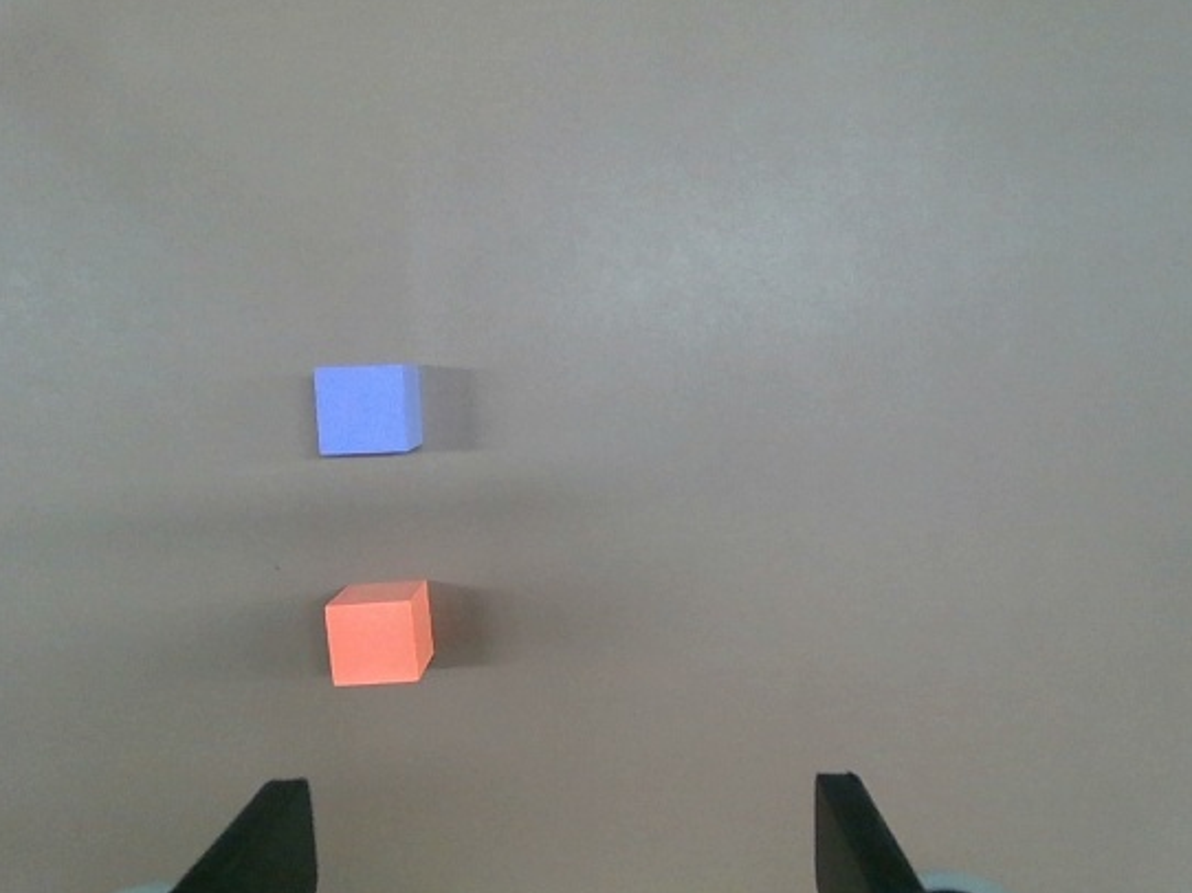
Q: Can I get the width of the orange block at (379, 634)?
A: 3.0 in
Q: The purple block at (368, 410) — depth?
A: 22.9 in
